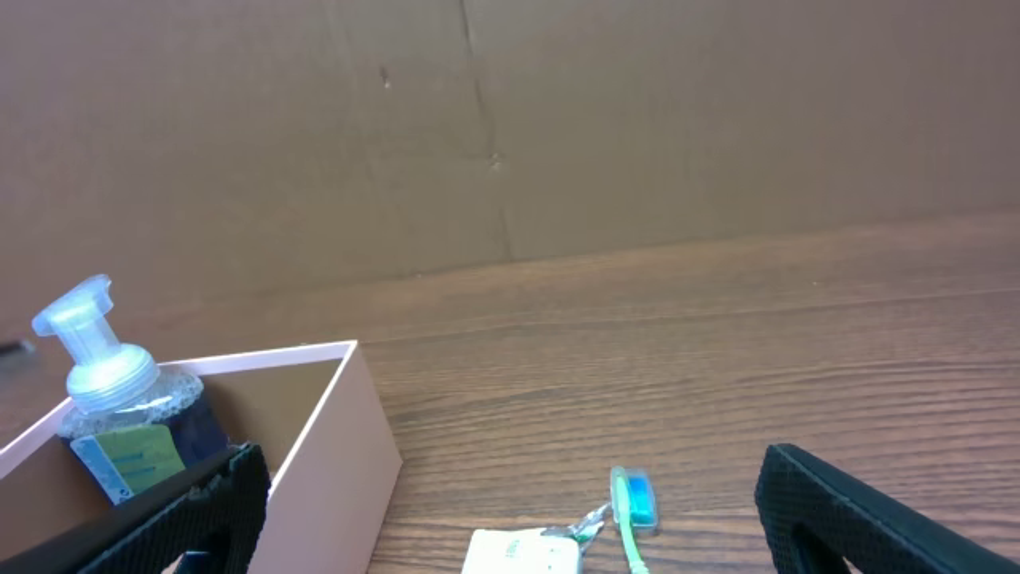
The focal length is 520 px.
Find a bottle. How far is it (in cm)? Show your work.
Location: (139, 428)
Opposite edges: (60, 438), (154, 361)
Apparent size = √((154 - 60)² + (438 - 361)²) = 122 px
True size ≈ 6.9 cm
Depth = focal length × true size / apparent size = 520 × 6.9 / 122 = 29.4 cm
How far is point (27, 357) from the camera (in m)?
0.656
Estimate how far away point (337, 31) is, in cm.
54.6
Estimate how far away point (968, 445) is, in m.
0.294
